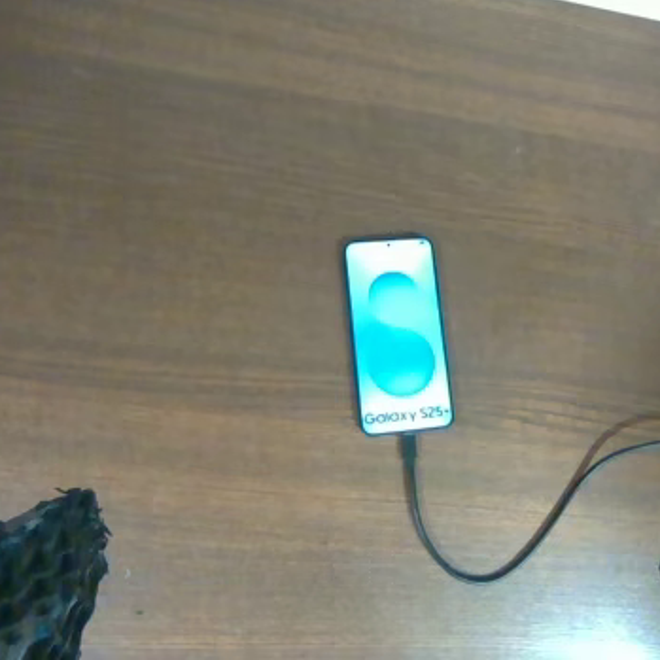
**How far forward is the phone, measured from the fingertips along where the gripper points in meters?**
Approx. 0.358 m.

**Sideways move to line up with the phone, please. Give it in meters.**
0.004 m to the right, more or less.

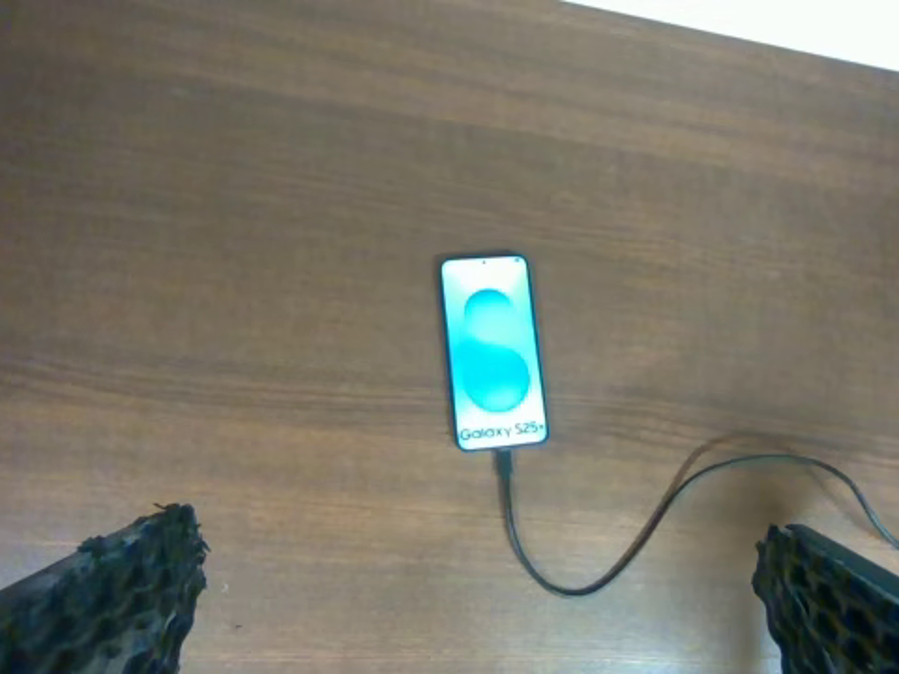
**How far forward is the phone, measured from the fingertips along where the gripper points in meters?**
Approx. 0.358 m.

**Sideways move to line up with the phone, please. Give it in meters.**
0.004 m to the right, more or less.

